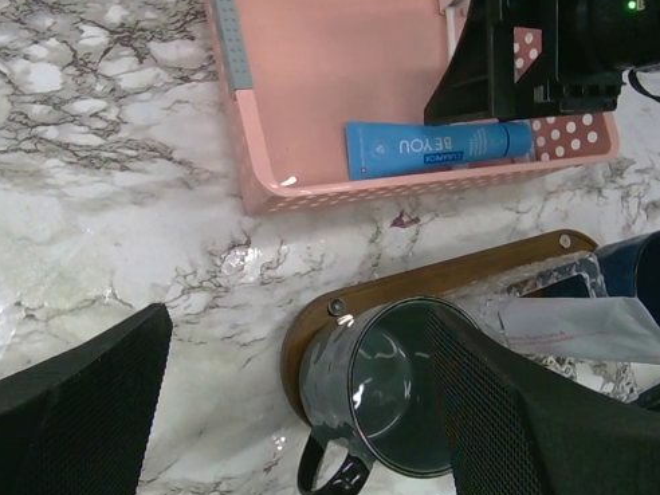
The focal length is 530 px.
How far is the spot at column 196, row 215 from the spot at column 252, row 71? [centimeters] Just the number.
11.8

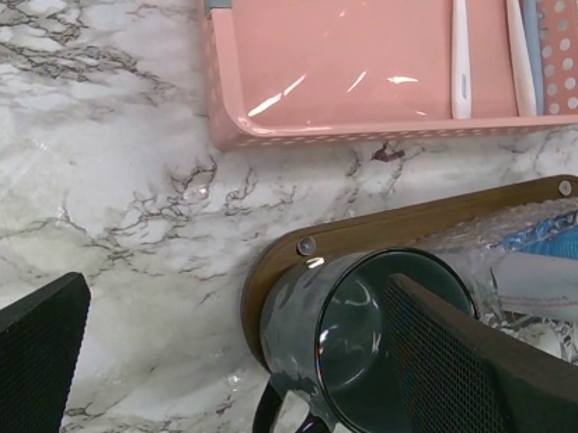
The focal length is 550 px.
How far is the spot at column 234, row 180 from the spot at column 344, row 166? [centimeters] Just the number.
8.0

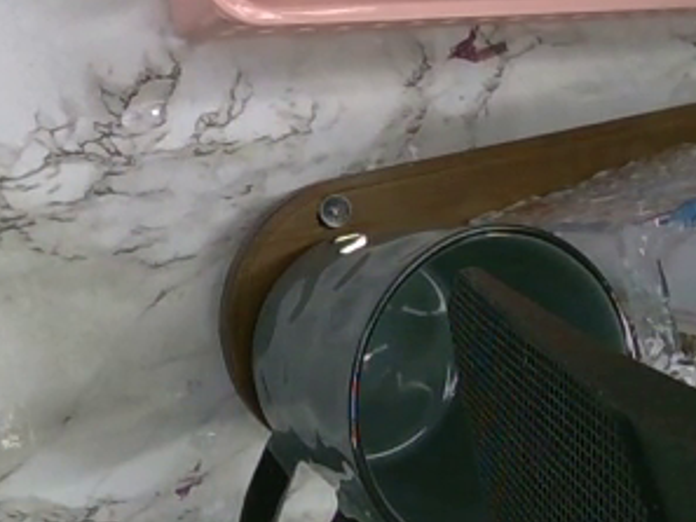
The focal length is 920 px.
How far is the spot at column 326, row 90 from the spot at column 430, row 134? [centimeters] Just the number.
4.8

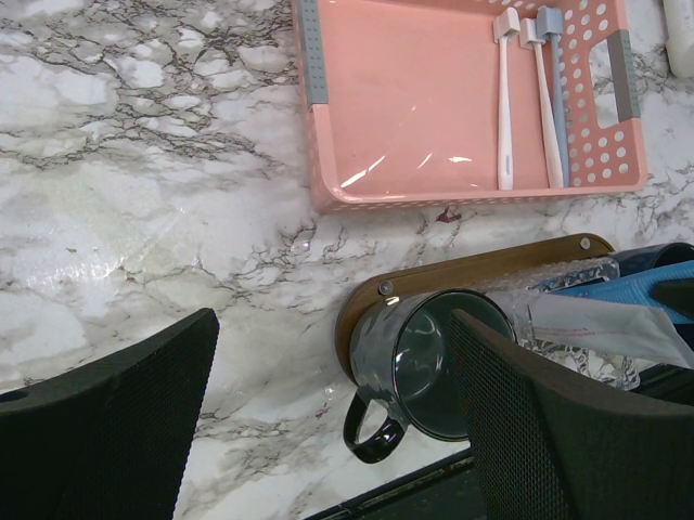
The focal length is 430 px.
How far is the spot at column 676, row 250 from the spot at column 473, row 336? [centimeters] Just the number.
30.7

